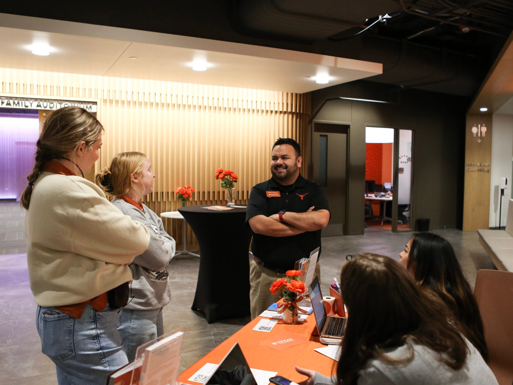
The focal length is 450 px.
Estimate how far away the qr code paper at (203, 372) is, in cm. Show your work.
Endpoints: (187, 379), (218, 364)
Physical size ≈ 13.7 cm
Size in the image = √((218 − 187)² + (379 − 364)²) = 34 px
Depth = focal length × physical size ÷ size in the image = 450 × 13.7 ÷ 34 = 181.3 cm
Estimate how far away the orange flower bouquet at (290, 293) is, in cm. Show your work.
Endpoints: (288, 270), (288, 323)
Physical size ≈ 29.2 cm
Size in the image = 323 − 270 = 53 px
Depth = focal length × physical size ÷ size in the image = 450 × 29.2 ÷ 53 = 247.9 cm
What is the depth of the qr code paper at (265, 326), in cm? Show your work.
Endpoints: (252, 329), (278, 320)
Physical size ≈ 14.7 cm
Size in the image = √((278 − 252)² + (329 − 320)²) = 28 px
Depth = focal length × physical size ÷ size in the image = 450 × 14.7 ÷ 28 = 236.2 cm
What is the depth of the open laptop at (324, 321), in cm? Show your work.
Endpoints: (317, 277), (332, 344)
Physical size ≈ 34.8 cm
Size in the image = √((332 − 317)² + (344 − 277)²) = 69 px
Depth = focal length × physical size ÷ size in the image = 450 × 34.8 ÷ 69 = 227.0 cm
